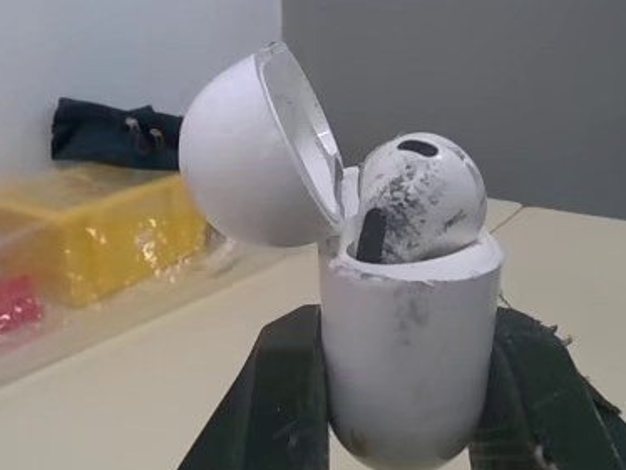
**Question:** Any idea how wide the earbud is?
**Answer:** Close to 1.4 centimeters.

